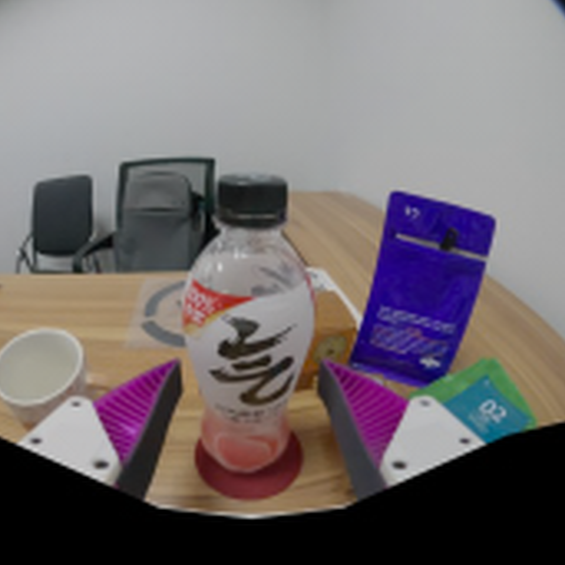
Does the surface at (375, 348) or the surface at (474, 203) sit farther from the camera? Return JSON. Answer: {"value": "surface at (474, 203)"}
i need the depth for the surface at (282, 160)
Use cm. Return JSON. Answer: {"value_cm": 146.7}
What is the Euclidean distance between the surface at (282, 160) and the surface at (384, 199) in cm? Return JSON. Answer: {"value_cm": 66.8}
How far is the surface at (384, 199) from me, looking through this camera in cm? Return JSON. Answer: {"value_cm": 105.5}
